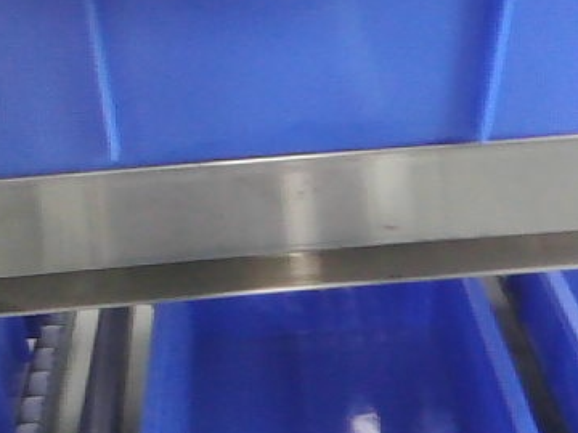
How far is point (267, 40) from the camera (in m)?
0.376
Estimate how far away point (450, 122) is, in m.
0.417
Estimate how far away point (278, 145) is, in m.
0.416
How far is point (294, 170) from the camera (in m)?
0.424
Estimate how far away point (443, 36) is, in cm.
38.6
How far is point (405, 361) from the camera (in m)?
0.975
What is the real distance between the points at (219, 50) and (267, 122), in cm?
5.0
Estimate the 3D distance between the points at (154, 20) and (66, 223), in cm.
13.1
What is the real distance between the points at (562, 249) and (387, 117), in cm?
16.9
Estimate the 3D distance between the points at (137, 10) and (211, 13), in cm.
3.4
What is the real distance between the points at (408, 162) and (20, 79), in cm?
20.3
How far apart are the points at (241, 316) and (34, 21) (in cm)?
68.9
